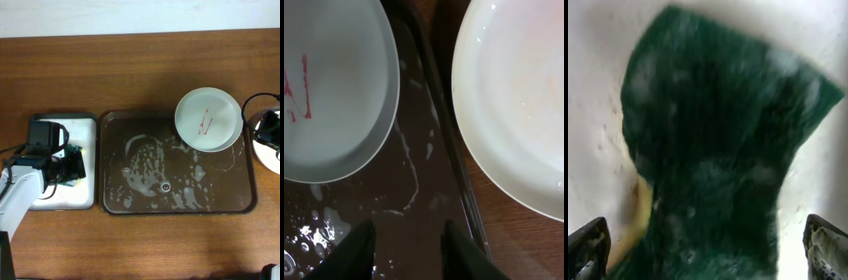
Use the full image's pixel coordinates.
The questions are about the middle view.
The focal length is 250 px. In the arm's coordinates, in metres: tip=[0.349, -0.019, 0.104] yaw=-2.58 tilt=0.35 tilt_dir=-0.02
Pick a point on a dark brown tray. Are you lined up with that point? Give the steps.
Dark brown tray: at (355, 210)
Where the gripper would land: (448, 152)
Gap right in the picture ≈ -0.086 m
Gap up in the picture ≈ -0.067 m
Picture right, in the arm's axes = (cos(yaw), sin(yaw)) = (cos(-2.58), sin(-2.58)) = (-0.846, -0.533)
Picture up, in the arm's axes = (-sin(yaw), cos(yaw)) = (0.533, -0.846)
Move = gap right · picture right + gap up · picture up = -0.086 · (-0.846, -0.533) + (-0.067) · (0.533, -0.846) = (0.037, 0.103) m
Target = tip + move = (0.349, -0.019) + (0.037, 0.103) = (0.386, 0.084) m
Distance to move = √(0.037² + 0.103²) = 0.109 m
Lined up (within 0.02 m)? 0.109 ≥ 0.02, so no
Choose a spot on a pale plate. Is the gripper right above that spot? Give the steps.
Pale plate: at (288, 85)
Where the gripper would land: (448, 152)
Gap right in the picture ≈ -0.138 m
Gap up in the picture ≈ 0.049 m
Picture right, in the arm's axes = (cos(yaw), sin(yaw)) = (cos(-2.58), sin(-2.58)) = (-0.846, -0.533)
Picture up, in the arm's axes = (-sin(yaw), cos(yaw)) = (0.533, -0.846)
Move = gap right · picture right + gap up · picture up = -0.138 · (-0.846, -0.533) + 0.049 · (0.533, -0.846) = (0.143, 0.032) m
Target = tip + move = (0.349, -0.019) + (0.143, 0.032) = (0.492, 0.013) m
Distance to move = √(0.143² + 0.032²) = 0.147 m
Lined up (within 0.02 m)? 0.147 ≥ 0.02, so no
